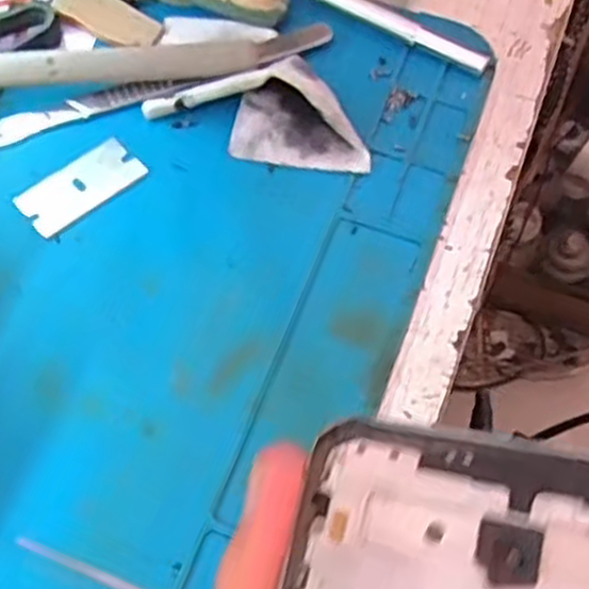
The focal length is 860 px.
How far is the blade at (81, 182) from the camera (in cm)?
27.3
